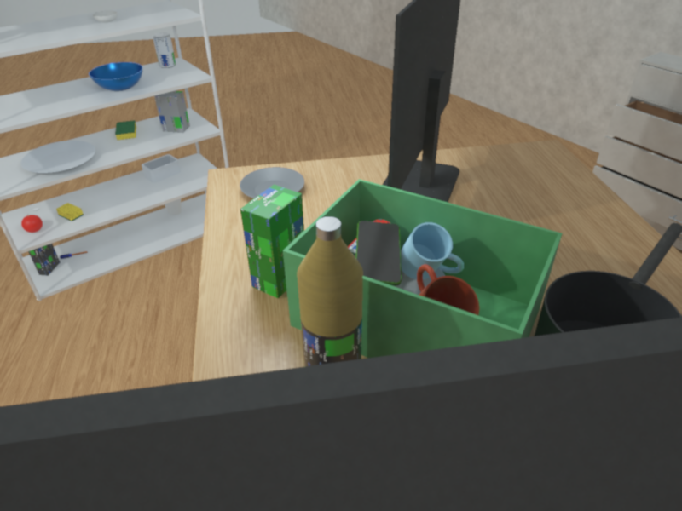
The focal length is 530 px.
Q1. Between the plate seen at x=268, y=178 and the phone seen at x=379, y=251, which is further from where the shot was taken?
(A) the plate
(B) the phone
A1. (A) the plate

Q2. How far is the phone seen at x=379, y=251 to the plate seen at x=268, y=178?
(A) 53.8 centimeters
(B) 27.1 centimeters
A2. (A) 53.8 centimeters

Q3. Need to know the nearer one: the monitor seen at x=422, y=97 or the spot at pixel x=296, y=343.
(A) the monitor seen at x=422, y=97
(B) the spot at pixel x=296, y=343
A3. (B) the spot at pixel x=296, y=343

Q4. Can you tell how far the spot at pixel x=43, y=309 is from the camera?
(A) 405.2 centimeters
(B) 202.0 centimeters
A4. (B) 202.0 centimeters

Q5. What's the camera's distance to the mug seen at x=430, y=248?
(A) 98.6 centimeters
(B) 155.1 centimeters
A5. (A) 98.6 centimeters

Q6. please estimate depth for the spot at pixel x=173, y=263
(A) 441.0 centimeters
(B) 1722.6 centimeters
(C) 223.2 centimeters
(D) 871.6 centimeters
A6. (C) 223.2 centimeters

